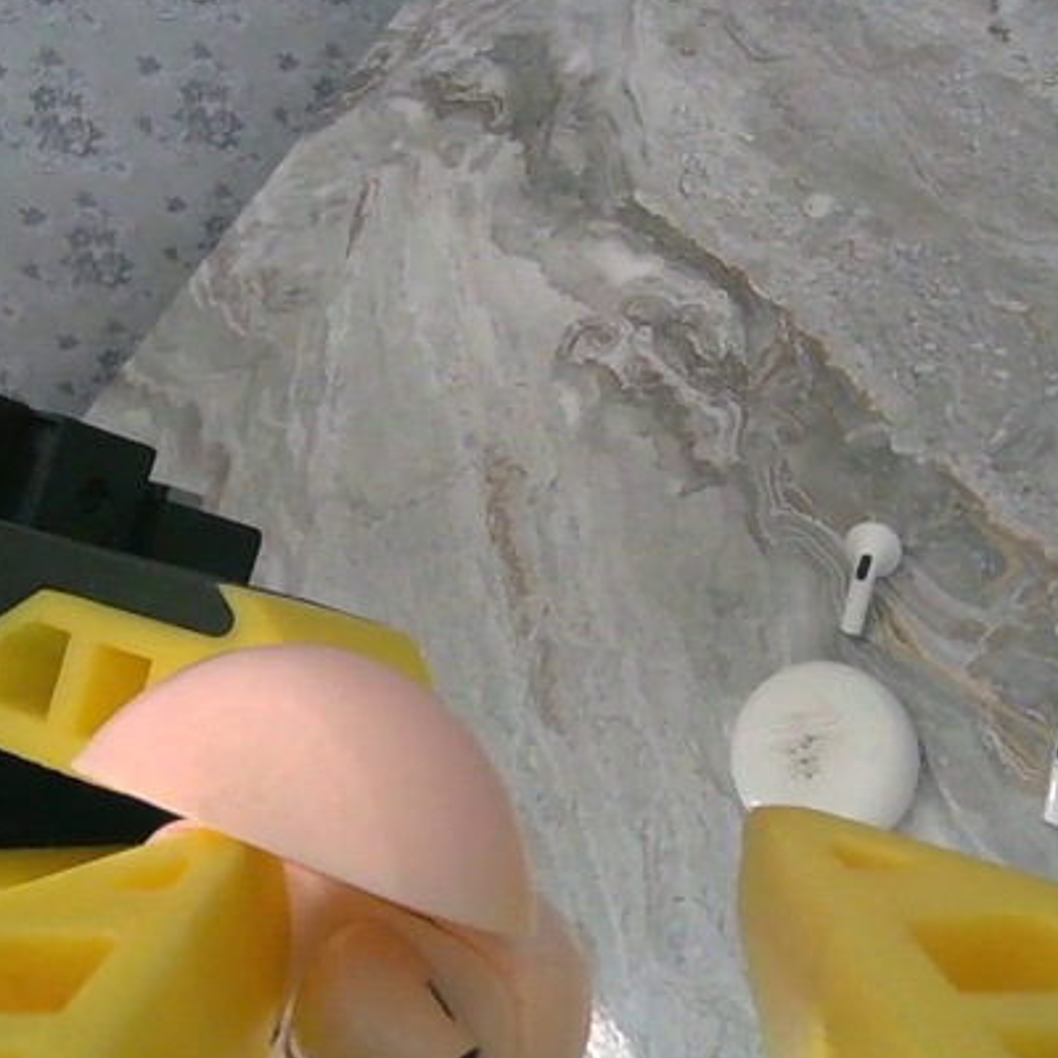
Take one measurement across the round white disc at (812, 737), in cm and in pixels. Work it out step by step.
Physical size ≈ 4.8 cm
Opposite edges: (734, 726), (920, 754)
Size in the image = √((920 - 734)² + (754 - 726)²) = 188 px
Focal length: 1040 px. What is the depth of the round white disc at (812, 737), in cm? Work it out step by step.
Distance from the camera = focal length × physical size / size in the image = 1040 × 4.8 / 188 = 26.6 cm
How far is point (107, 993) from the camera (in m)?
0.062
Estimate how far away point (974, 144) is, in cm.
34.0
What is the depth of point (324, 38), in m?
0.662
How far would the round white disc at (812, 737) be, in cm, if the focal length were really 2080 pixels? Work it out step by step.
Distance from the camera = focal length × physical size / size in the image = 2080 × 4.8 / 188 = 53.1 cm
